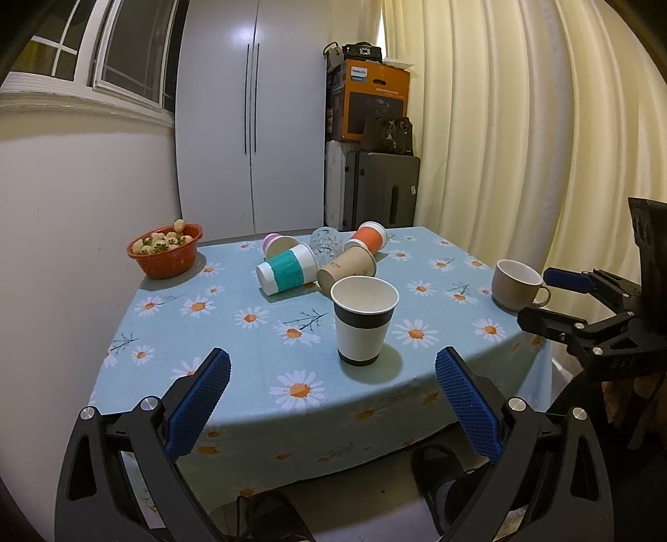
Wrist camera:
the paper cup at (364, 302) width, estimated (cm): 6.2
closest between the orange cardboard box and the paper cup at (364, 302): paper cup
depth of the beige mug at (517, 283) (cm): 36.0
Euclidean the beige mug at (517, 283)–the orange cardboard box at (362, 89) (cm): 140.3
